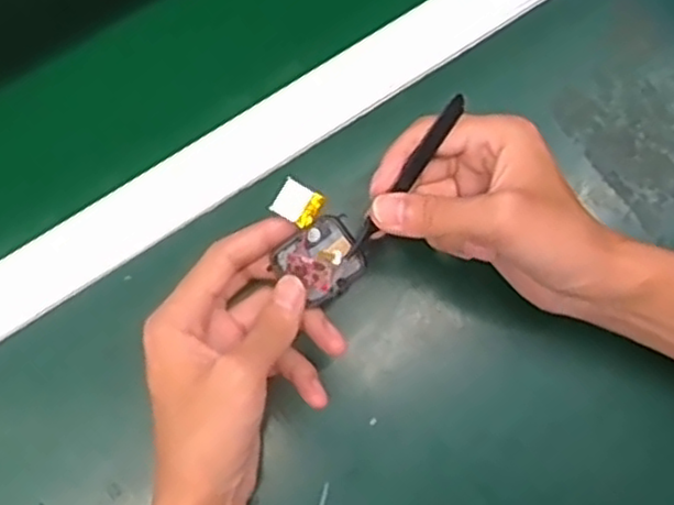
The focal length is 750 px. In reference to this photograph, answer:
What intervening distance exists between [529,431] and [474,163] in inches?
6.16

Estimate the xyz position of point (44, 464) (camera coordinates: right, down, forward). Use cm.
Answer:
(-16.0, 11.6, 41.1)

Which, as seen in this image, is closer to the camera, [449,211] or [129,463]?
[449,211]

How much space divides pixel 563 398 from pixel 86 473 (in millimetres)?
271

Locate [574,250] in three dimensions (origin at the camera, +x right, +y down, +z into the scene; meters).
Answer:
(0.114, -0.001, 0.367)

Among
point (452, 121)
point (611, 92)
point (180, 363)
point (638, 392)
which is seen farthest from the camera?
point (611, 92)

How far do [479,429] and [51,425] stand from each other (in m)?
0.239

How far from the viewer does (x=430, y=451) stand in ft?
1.404

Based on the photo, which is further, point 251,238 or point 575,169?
point 575,169

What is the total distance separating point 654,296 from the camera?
1.258ft

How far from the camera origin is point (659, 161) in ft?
1.551

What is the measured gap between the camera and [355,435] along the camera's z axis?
42.8 centimetres

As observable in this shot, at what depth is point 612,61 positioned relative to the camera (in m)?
0.481

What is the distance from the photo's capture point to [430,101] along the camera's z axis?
472 millimetres

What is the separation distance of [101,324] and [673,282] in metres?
0.307

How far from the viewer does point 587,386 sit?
1.438ft

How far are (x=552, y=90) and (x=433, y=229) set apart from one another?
160 mm

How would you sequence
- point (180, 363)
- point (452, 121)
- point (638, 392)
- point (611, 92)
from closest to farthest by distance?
1. point (180, 363)
2. point (452, 121)
3. point (638, 392)
4. point (611, 92)

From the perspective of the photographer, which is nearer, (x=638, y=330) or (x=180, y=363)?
(x=180, y=363)

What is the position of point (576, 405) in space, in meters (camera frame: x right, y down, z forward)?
(0.137, 0.087, 0.437)

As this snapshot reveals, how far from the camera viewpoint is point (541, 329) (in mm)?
444

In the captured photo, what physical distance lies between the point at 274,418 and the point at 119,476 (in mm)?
90

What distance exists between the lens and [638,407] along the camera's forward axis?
0.436 m
